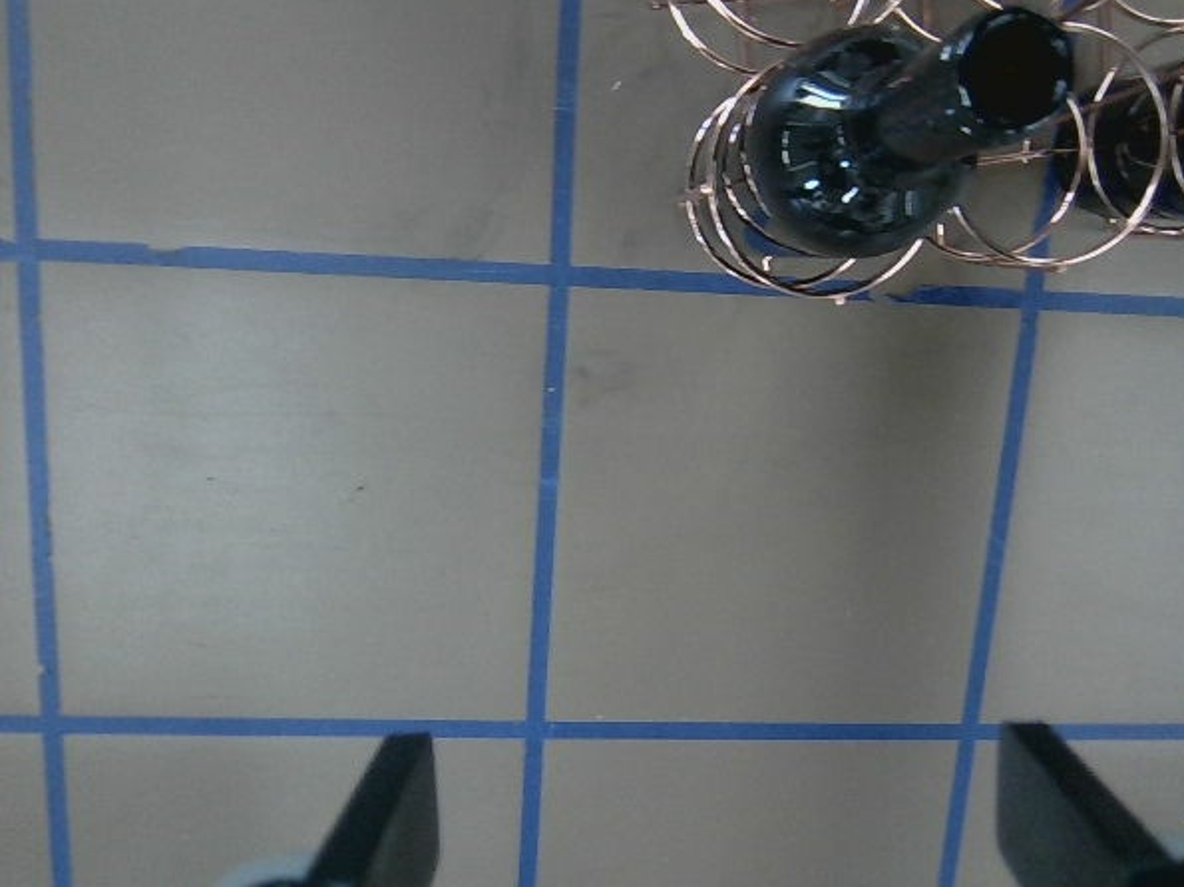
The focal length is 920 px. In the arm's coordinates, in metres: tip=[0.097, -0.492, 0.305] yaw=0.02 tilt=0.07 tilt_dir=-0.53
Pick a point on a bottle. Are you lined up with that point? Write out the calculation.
Bottle: at (868, 130)
Going straight down, the gripper lands at: (628, 446)
Offset right in the image ~ 0.059 m
Offset up in the image ~ 0.122 m
Image right, in the arm's axes = (cos(yaw), sin(yaw)) = (cos(0.02), sin(0.02)) = (1.000, 0.020)
Image up, in the arm's axes = (-sin(yaw), cos(yaw)) = (-0.020, 1.000)
Move = offset right * image right + offset up * image up = 0.059 * (1.000, 0.020) + 0.122 * (-0.020, 1.000) = (0.057, 0.123) m
Target = tip + move = (0.097, -0.492) + (0.057, 0.123) = (0.154, -0.369) m
Length of the move = sqrt(0.057**2 + 0.123**2) = 0.136 m
Lined up (within 0.02 m)? 0.136 >= 0.02, so no
